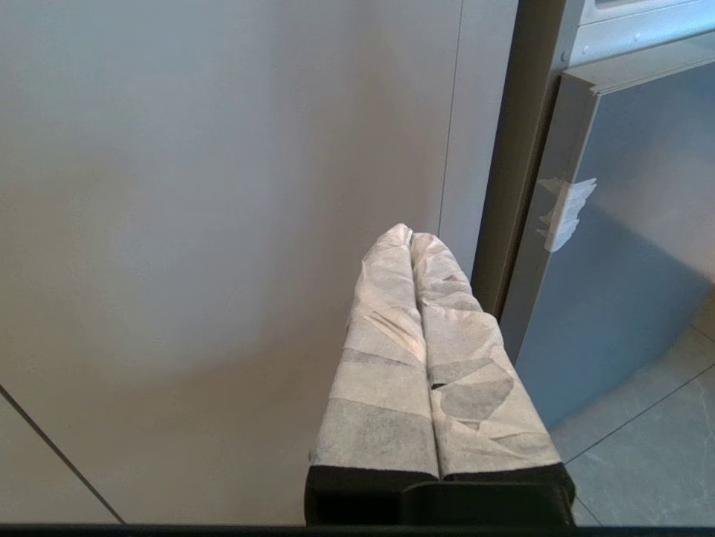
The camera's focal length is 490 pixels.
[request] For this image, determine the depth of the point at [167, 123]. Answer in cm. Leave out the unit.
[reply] 32.9
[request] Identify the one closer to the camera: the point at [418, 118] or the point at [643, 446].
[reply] point at [418, 118]
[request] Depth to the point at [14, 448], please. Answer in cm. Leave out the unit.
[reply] 39.9
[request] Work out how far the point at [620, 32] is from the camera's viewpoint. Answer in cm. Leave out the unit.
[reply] 51.6
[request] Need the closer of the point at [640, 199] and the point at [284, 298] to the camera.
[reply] point at [284, 298]
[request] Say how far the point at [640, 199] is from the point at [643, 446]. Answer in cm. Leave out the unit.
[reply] 67.9
